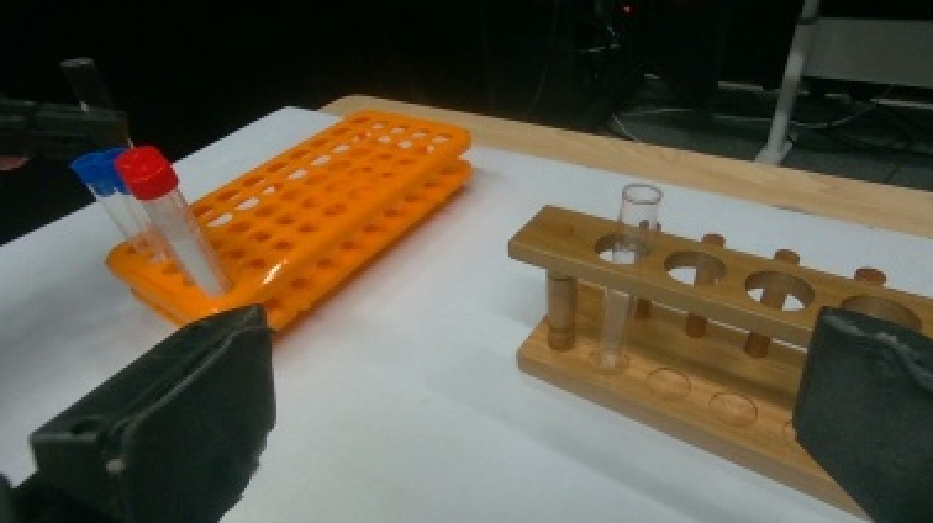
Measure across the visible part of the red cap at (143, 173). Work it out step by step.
True size ≈ 1.9 cm
Opposite edges: (126, 185), (163, 160)
Size in pixels = √((163 - 126)² + (185 - 160)²) = 45 px
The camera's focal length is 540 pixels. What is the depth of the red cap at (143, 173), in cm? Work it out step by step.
Depth = focal length · true size / size in pixels = 540 · 1.9 / 45 = 22.8 cm
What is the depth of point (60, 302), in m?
0.387
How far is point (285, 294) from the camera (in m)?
0.326
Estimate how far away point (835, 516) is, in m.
0.212
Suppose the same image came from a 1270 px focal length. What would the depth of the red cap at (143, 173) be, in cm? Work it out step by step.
Depth = focal length · true size / size in pixels = 1270 · 1.9 / 45 = 53.6 cm
